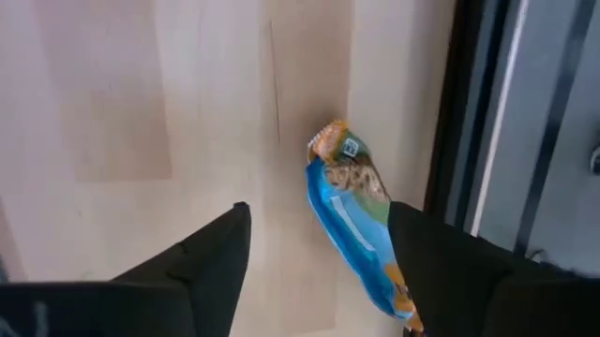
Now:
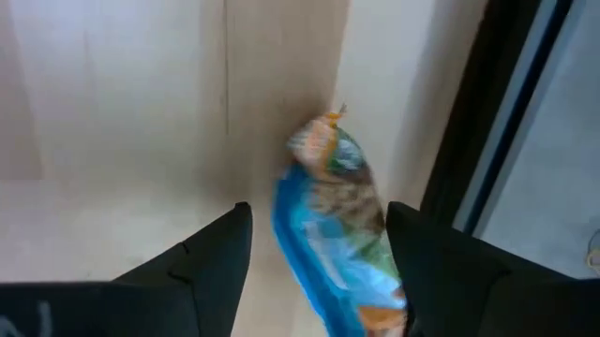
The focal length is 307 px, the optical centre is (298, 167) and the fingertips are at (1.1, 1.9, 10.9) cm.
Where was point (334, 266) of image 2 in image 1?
[359, 232]
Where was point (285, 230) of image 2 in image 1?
[321, 202]
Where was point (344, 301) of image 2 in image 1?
[375, 262]
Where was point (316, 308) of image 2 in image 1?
[354, 268]
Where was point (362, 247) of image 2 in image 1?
[375, 213]
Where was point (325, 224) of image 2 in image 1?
[345, 197]
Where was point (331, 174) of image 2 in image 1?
[339, 161]
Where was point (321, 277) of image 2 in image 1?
[353, 242]
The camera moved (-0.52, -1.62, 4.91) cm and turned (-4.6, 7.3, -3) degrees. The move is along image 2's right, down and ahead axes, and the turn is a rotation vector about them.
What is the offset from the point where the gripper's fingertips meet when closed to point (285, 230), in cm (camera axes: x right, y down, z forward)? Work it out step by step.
In image 1: (321, 202)
Lens distortion: small
With the camera's turn undone = (321, 202) rotated by (4.6, -7.3, 3) degrees = (281, 177)
Disparity in y = 177 - 230 = -53 px
Pixels from centre = 177 - 167 = 10 px
Depth = (focal length · move down - pixels from centre · move ahead) / disparity = (307 · (-1.62) - 10 · 4.91) / (-53) = (-497.34 - 49.1) / (-53) = -546.44 / (-53) = 10.3 cm
Right of the camera = (x - centre x) · depth / focal length = (285 - 298) · 10.3 / 307 = -0.4 cm
Down from the camera = (y - centre y) · depth / focal length = (230 - 167) · 10.3 / 307 = 2.1 cm
Offset = (right, down, depth) - fingertips = (-0.4, 2.1, 10.3) - (1.1, 1.9, 10.9) = (-1.5, 0.2, -0.6) cm
If I closed now, would that point be between the fingertips? yes
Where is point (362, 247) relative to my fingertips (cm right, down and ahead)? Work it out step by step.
In image 1: (375, 213)
Lens distortion: small
With the camera's turn undone = (375, 213) rotated by (4.6, -7.3, 3) degrees = (332, 190)
Disparity in y = 190 - 247 = -57 px
Pixels from centre = 190 - 167 = 23 px
Depth = (focal length · move down - pixels from centre · move ahead) / disparity = (307 · (-1.62) - 23 · 4.91) / (-57) = (-497.34 - 112.93) / (-57) = -610.27 / (-57) = 10.7 cm
Right of the camera = (x - centre x) · depth / focal length = (362 - 298) · 10.7 / 307 = 2.2 cm
Down from the camera = (y - centre y) · depth / focal length = (247 - 167) · 10.7 / 307 = 2.8 cm
Offset = (right, down, depth) - fingertips = (2.2, 2.8, 10.7) - (1.1, 1.9, 10.9) = (1.1, 0.9, -0.2) cm
If I closed now, would that point be between the fingertips? yes
